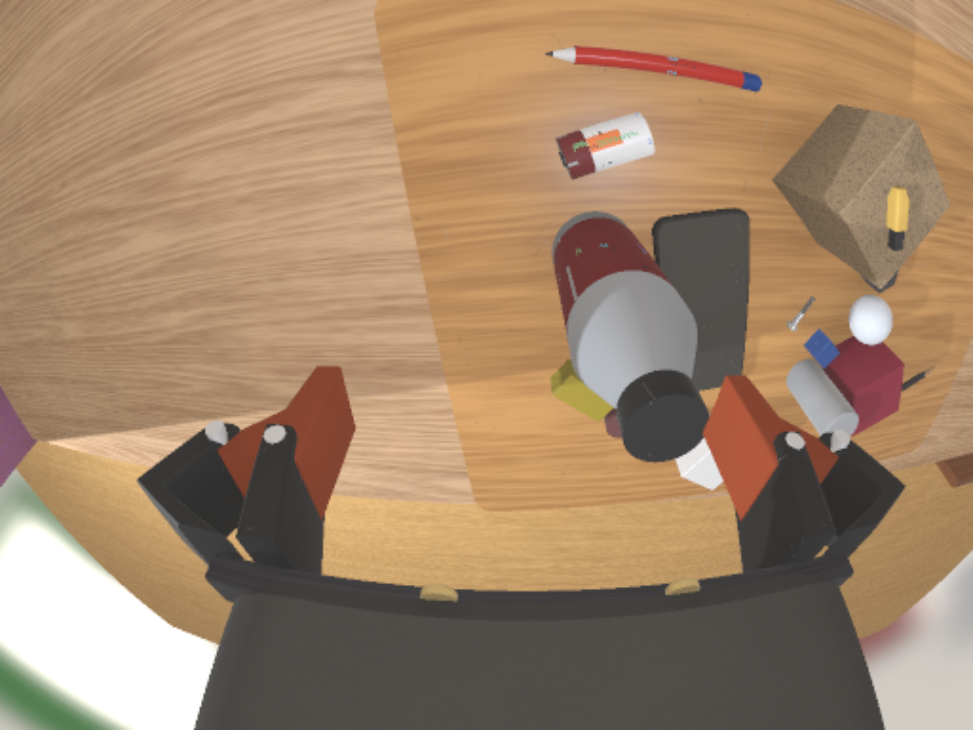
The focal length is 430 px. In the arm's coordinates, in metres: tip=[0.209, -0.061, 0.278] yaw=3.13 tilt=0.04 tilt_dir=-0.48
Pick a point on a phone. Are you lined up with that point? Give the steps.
Phone: pixel (709, 284)
Spot straight below the gripper: (526, 212)
Offset right in the image ≈ 0.126 m
Offset up in the image ≈ -0.036 m
Image right, in the arm's axes = (cos(yaw), sin(yaw)) = (cos(3.13), sin(3.13)) = (-1.000, 0.012)
Image up, in the arm's axes = (-sin(yaw), cos(yaw)) = (-0.012, -1.000)
Move = offset right × image right + offset up × image up = 0.126 × (-1.000, 0.012) + (-0.036) × (-0.012, -1.000) = (-0.126, 0.038) m
Goal = tip + move = (0.209, -0.061) + (-0.126, 0.038) = (0.083, -0.023) m
Length of the move = √((-0.126)² + 0.038²) = 0.132 m
Lined up (within 0.02 m)? 0.132 ≥ 0.02, so no
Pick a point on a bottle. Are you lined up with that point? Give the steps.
Bottle: pixel (629, 335)
Spot straight below the gripper: (526, 212)
Offset right in the image ≈ 0.035 m
Offset up in the image ≈ -0.008 m
Image right, in the arm's axes = (cos(yaw), sin(yaw)) = (cos(3.13), sin(3.13)) = (-1.000, 0.012)
Image up, in the arm's axes = (-sin(yaw), cos(yaw)) = (-0.012, -1.000)
Move = offset right × image right + offset up × image up = 0.035 × (-1.000, 0.012) + (-0.008) × (-0.012, -1.000) = (-0.035, 0.008) m
Goal = tip + move = (0.209, -0.061) + (-0.035, 0.008) = (0.174, -0.053) m
Length of the move = √((-0.035)² + 0.008²) = 0.036 m
Lined up (within 0.02 m)? 0.036 ≥ 0.02, so no
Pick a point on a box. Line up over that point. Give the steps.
Box: pixel (859, 185)
Spot straight below the gripper: (526, 212)
Offset right in the image ≈ 0.173 m
Offset up in the image ≈ 0.059 m
Image right, in the arm's axes = (cos(yaw), sin(yaw)) = (cos(3.13), sin(3.13)) = (-1.000, 0.012)
Image up, in the arm's axes = (-sin(yaw), cos(yaw)) = (-0.012, -1.000)
Move = offset right × image right + offset up × image up = 0.173 × (-1.000, 0.012) + 0.059 × (-0.012, -1.000) = (-0.174, -0.057) m
Goal = tip + move = (0.209, -0.061) + (-0.174, -0.057) = (0.035, -0.118) m
Length of the move = √((-0.174)² + (-0.057)²) = 0.183 m
Lined up already (within 0.02 m)? 0.183 ≥ 0.02, so no
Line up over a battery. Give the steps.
Battery: pixel (605, 145)
Spot straight below the gripper: (526, 212)
Offset right in the image ≈ 0.039 m
Offset up in the image ≈ 0.047 m
Image right, in the arm's axes = (cos(yaw), sin(yaw)) = (cos(3.13), sin(3.13)) = (-1.000, 0.012)
Image up, in the arm's axes = (-sin(yaw), cos(yaw)) = (-0.012, -1.000)
Move = offset right × image right + offset up × image up = 0.039 × (-1.000, 0.012) + 0.047 × (-0.012, -1.000) = (-0.040, -0.047) m
Goal = tip + move = (0.209, -0.061) + (-0.040, -0.047) = (0.169, -0.108) m
Length of the move = √((-0.040)² + (-0.047)²) = 0.062 m
Lined up already (within 0.02 m)? 0.062 ≥ 0.02, so no
